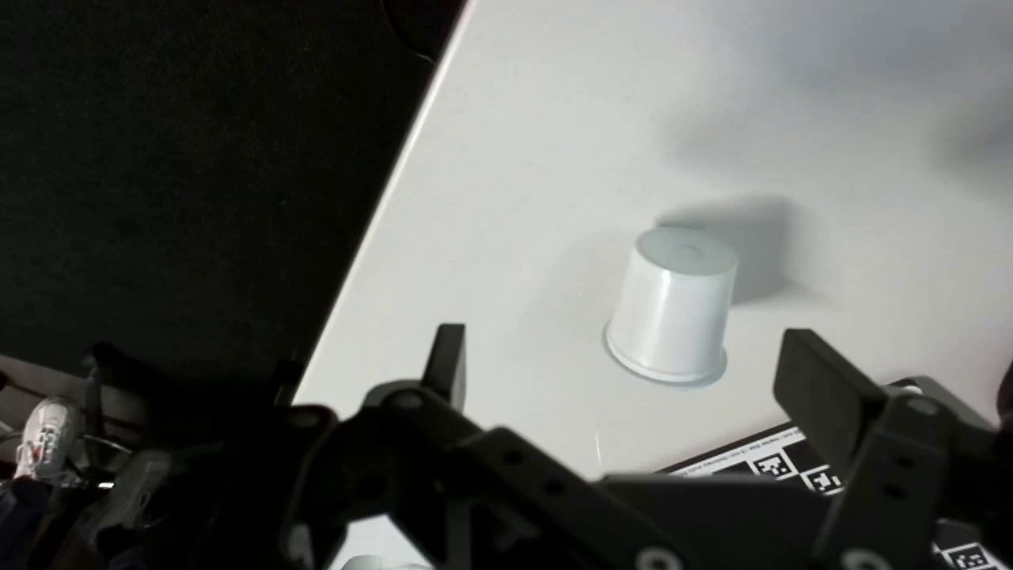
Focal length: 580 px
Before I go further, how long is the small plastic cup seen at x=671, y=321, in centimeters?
6.0 cm

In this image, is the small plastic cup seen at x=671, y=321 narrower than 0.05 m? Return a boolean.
true

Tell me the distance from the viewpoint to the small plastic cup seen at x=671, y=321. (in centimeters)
20.5 cm

